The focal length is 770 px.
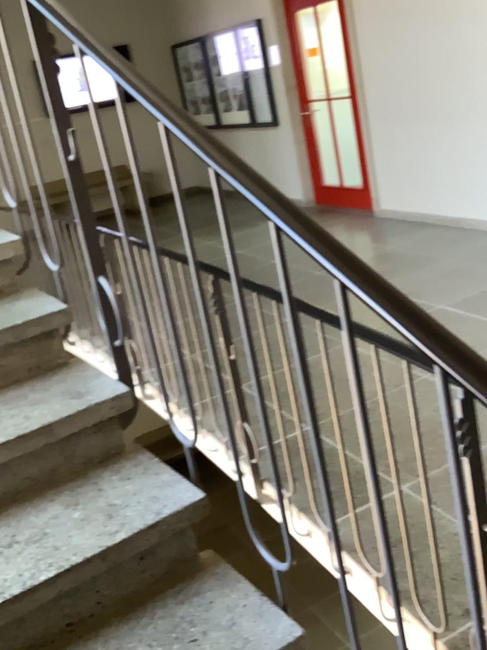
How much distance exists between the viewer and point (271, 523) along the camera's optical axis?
10.2ft

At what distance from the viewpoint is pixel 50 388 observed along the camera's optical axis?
6.38 feet

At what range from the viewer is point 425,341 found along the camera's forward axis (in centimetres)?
99

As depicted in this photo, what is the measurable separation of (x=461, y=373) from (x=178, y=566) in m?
0.92

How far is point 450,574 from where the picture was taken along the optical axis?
2021 millimetres

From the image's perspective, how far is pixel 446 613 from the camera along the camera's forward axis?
2028 millimetres

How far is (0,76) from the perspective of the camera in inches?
77.6

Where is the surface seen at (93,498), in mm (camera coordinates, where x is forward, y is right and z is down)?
(1682, -323, 373)

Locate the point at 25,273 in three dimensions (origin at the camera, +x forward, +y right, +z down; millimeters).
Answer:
(2269, -646, -153)

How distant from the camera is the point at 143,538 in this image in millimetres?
1565

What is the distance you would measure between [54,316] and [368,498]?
945 mm

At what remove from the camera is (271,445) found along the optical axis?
3228 millimetres

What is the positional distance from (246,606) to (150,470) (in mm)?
408

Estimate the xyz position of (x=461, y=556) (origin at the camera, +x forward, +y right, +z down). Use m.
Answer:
(1.88, 0.52, 0.55)

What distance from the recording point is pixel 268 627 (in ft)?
4.69
